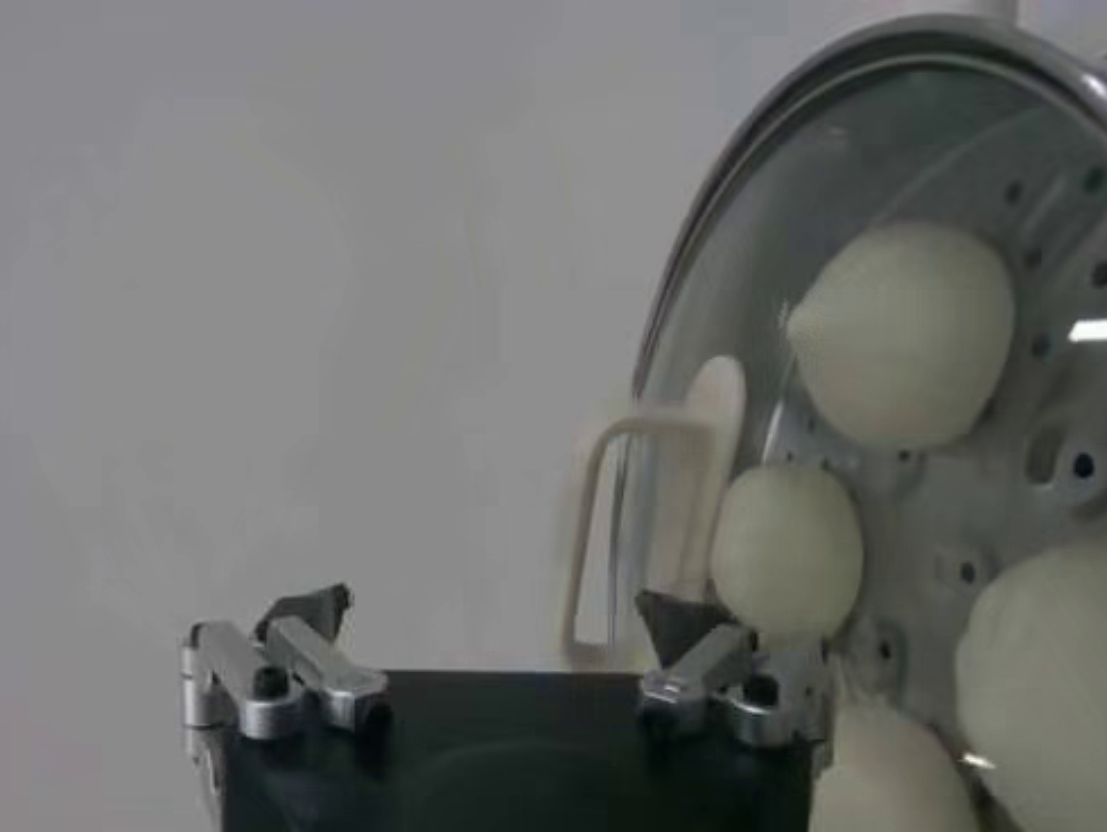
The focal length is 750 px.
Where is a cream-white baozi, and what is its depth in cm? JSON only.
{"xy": [787, 559], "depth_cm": 27.9}
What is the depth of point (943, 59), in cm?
22.9
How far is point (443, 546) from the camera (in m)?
0.522
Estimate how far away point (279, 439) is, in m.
0.498
